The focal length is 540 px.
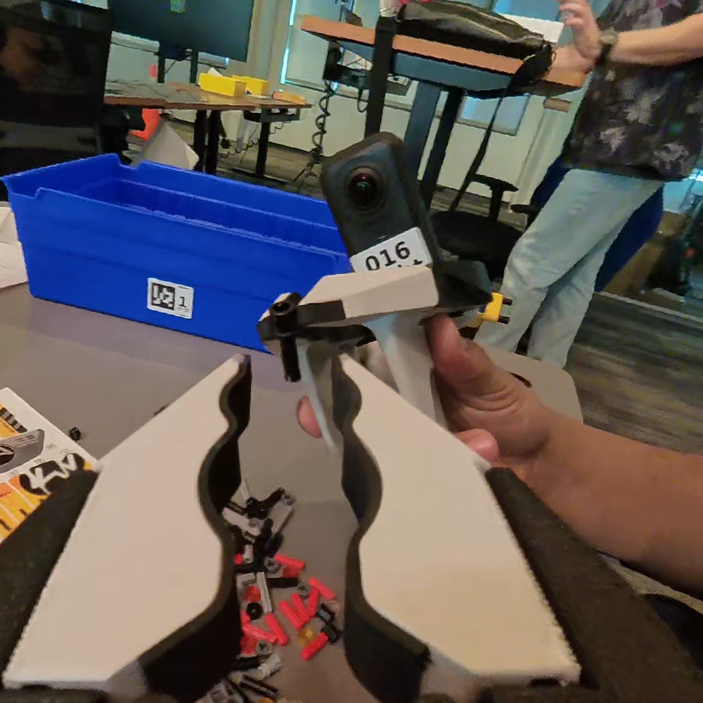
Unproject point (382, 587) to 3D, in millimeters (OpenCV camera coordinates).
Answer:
(4, 33, 71)

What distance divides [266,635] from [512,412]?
0.155 metres

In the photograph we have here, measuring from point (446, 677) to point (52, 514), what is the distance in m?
0.062

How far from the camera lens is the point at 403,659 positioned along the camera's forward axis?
0.214 feet

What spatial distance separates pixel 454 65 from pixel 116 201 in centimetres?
121.2

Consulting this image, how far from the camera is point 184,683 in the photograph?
6.3 cm

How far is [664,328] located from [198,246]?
156.94 inches

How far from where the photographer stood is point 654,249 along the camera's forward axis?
4.529 m

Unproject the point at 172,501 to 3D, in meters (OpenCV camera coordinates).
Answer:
(-0.029, 0.025, 0.083)

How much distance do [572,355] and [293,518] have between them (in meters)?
2.862

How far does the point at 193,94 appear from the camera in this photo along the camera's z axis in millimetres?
3631

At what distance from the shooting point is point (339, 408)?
0.421ft

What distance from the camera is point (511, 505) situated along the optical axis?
0.088 m

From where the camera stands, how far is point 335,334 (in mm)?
200

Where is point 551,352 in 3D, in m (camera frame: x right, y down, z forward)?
(0.727, 0.025, 2.114)

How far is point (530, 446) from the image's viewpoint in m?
0.288

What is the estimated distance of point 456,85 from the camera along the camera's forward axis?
1.598m
